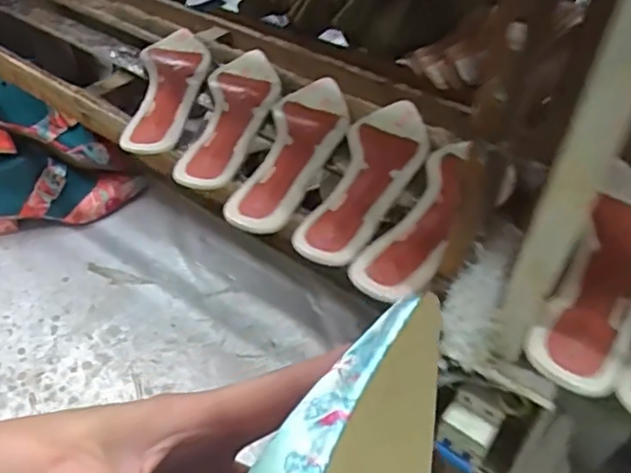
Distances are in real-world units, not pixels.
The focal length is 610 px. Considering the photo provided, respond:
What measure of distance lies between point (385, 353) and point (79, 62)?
713 millimetres

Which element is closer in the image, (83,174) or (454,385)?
(454,385)

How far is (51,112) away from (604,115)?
0.795 m

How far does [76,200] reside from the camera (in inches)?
37.90

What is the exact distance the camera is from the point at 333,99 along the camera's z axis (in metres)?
0.693

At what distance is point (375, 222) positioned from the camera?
558mm

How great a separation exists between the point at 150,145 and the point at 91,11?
362 millimetres

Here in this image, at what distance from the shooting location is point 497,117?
1.323 ft

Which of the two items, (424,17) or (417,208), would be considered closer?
(417,208)

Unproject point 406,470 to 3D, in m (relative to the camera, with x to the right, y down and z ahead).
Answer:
(0.030, 0.078, 0.205)

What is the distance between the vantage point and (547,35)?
37.3 centimetres

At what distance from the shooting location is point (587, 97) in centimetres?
32.6

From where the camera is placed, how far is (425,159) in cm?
60.4

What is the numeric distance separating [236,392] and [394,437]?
0.060 meters

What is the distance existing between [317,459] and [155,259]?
31.28 inches

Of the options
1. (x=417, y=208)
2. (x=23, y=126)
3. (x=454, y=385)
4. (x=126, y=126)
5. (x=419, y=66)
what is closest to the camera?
(x=454, y=385)

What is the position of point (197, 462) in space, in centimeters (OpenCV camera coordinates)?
(-4.1, 7.9, 21.1)

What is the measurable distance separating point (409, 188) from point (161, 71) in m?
0.327

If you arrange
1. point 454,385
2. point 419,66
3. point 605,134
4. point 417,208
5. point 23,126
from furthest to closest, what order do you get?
1. point 23,126
2. point 419,66
3. point 417,208
4. point 454,385
5. point 605,134

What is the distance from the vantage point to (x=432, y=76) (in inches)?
28.30

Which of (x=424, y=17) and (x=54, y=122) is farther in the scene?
(x=54, y=122)

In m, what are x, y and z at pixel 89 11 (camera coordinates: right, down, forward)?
(-0.316, -0.314, 0.840)

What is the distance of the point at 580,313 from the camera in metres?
0.439
